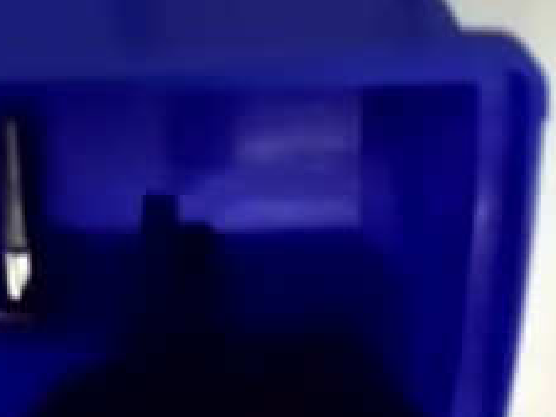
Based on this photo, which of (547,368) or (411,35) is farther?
(547,368)

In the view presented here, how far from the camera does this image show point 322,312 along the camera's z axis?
0.656ft

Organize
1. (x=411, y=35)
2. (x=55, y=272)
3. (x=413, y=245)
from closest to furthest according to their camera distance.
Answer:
(x=411, y=35)
(x=413, y=245)
(x=55, y=272)

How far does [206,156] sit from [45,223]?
3.6 cm

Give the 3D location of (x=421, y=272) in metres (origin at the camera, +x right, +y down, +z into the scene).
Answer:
(0.025, 0.011, 0.163)

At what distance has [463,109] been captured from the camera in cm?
12.0

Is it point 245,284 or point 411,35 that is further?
point 245,284

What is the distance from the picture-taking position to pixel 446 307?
0.139 meters

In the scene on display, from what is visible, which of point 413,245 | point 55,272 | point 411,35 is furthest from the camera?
point 55,272

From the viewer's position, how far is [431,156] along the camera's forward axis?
0.147 meters

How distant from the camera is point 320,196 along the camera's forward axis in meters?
0.198

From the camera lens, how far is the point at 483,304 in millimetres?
122

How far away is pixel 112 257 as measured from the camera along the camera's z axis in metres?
0.200

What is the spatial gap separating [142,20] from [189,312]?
1.59 inches

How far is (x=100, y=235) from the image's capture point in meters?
0.198

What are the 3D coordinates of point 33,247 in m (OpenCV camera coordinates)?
(-0.050, 0.008, 0.190)

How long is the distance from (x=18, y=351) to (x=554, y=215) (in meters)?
0.117

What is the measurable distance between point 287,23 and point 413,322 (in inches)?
2.71

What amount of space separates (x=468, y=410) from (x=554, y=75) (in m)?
0.081

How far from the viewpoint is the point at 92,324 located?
199 mm

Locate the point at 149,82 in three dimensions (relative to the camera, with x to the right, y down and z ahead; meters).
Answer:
(-0.015, -0.014, 0.106)

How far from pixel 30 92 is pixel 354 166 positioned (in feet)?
0.329
